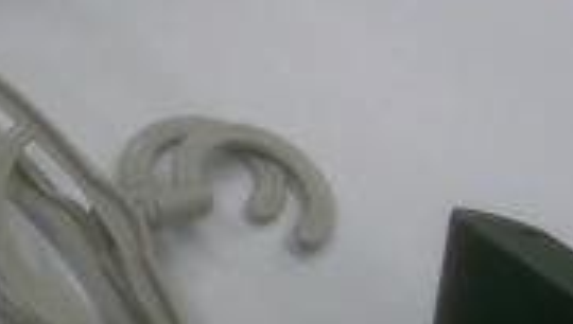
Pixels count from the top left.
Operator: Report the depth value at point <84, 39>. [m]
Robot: 0.316 m.
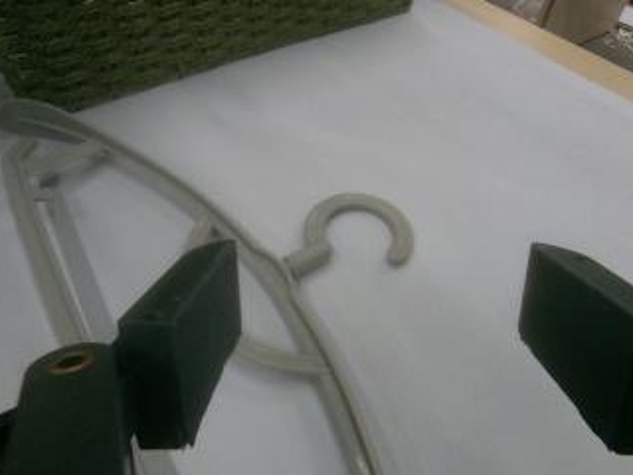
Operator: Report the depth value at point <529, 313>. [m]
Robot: 0.099 m.
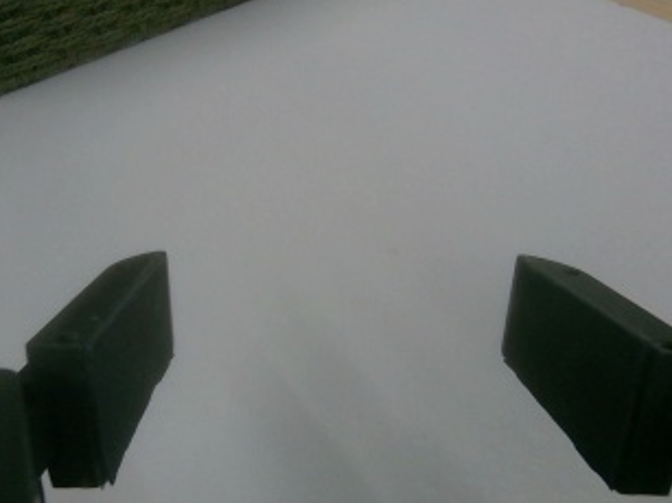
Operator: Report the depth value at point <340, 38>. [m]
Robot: 0.335 m.
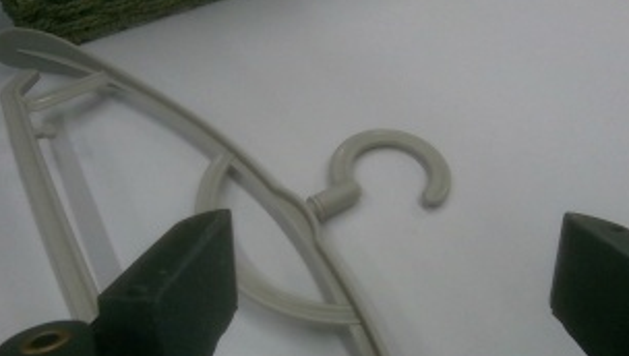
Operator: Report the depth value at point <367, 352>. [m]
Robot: 0.174 m.
